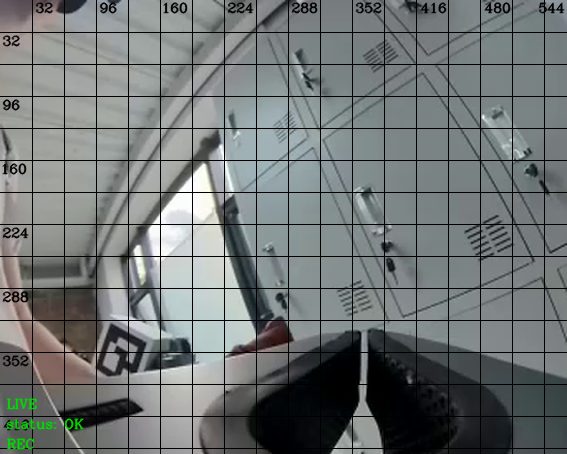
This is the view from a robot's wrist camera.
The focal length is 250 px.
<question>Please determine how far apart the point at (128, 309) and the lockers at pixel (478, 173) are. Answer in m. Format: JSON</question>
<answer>{"estimate_m": 5.51}</answer>
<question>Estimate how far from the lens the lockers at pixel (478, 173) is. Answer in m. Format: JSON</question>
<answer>{"estimate_m": 0.33}</answer>
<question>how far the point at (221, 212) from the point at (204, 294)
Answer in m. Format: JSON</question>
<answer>{"estimate_m": 0.98}</answer>
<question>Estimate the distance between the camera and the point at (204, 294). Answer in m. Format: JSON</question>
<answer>{"estimate_m": 2.81}</answer>
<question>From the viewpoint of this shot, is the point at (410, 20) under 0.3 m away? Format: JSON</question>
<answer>{"estimate": false}</answer>
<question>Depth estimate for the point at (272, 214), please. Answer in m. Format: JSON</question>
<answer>{"estimate_m": 0.65}</answer>
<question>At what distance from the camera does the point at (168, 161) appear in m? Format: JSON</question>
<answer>{"estimate_m": 2.75}</answer>
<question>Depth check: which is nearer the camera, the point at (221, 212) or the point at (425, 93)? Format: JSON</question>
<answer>{"estimate": "point at (425, 93)"}</answer>
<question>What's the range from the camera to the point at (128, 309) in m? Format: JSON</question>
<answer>{"estimate_m": 4.49}</answer>
